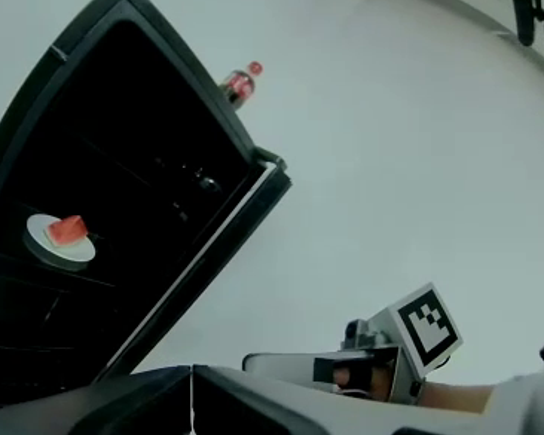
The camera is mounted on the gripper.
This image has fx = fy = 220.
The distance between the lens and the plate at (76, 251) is 33.6 centimeters.
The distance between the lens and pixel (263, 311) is 74.7 centimeters.
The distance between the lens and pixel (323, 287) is 75.3 centimeters.
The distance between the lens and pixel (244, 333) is 73.2 centimeters.
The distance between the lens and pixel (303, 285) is 75.8 centimeters.
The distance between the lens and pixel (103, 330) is 40.2 centimeters.
